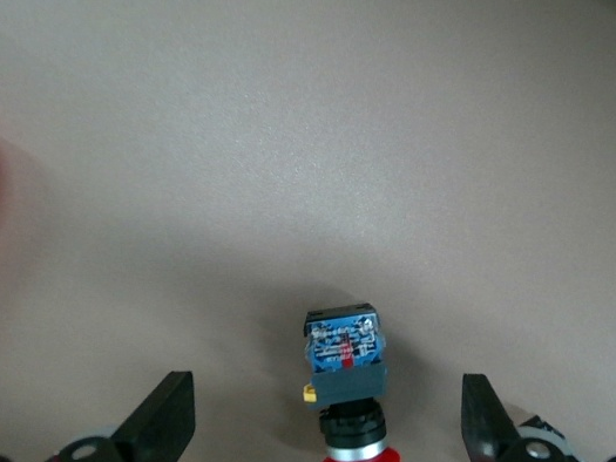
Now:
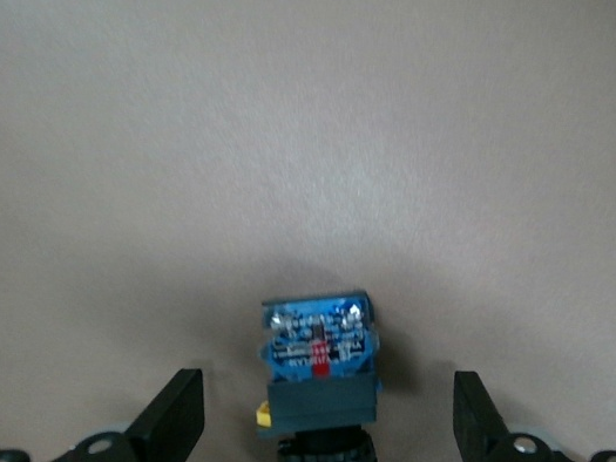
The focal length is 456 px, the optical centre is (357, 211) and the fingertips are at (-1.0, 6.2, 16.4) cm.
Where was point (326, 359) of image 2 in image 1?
[351, 355]
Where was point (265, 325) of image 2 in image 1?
[308, 333]
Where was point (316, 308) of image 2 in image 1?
[342, 322]
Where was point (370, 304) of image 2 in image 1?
[377, 316]
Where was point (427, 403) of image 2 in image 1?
[416, 380]
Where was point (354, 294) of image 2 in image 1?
[368, 312]
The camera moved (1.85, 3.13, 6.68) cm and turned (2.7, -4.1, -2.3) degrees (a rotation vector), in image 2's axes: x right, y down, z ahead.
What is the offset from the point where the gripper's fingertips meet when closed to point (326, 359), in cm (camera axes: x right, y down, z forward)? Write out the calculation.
Match in image 1: (351, 355)
Lens distortion: small
Without the rotation = (351, 355) rotated by (-2.7, 4.1, 2.3) degrees = (378, 379)
Parallax in x = 378 - 326 = 52 px
Pixels from centre = 378 - 357 = 21 px
Depth = (focal length × move right - pixels from centre × move ahead) / parallax = (456 × 1.85 - 21 × 6.68) / 52 = (843.6 - 140.28) / 52 = 703.32 / 52 = 13.5 cm
Right of the camera = (x - centre x) × depth / focal length = (326 - 357) × 13.5 / 456 = -0.9 cm
Down from the camera = (y - centre y) × depth / focal length = (359 - 211) × 13.5 / 456 = 4.4 cm
Offset = (right, down, depth) - fingertips = (-0.9, 4.4, 13.5) - (-1.0, 6.2, 16.4) = (0.1, -1.8, -2.9) cm
Would closing now pinch that exact spot? no
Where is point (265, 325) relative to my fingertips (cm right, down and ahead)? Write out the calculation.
Match in image 1: (308, 333)
Lens distortion: small
Without the rotation = (308, 333) rotated by (-2.7, 4.1, 2.3) degrees = (335, 354)
Parallax in x = 335 - 265 = 70 px
Pixels from centre = 335 - 357 = -22 px
Depth = (focal length × move right - pixels from centre × move ahead) / parallax = (456 × 1.85 - (-22) × 6.68) / 70 = (843.6 - (-146.96)) / 70 = 990.56 / 70 = 14.2 cm
Right of the camera = (x - centre x) × depth / focal length = (265 - 357) × 14.2 / 456 = -2.9 cm
Down from the camera = (y - centre y) × depth / focal length = (325 - 211) × 14.2 / 456 = 3.5 cm
Offset = (right, down, depth) - fingertips = (-2.9, 3.5, 14.2) - (-1.0, 6.2, 16.4) = (-1.9, -2.7, -2.2) cm
Would closing now pinch that exact spot? no
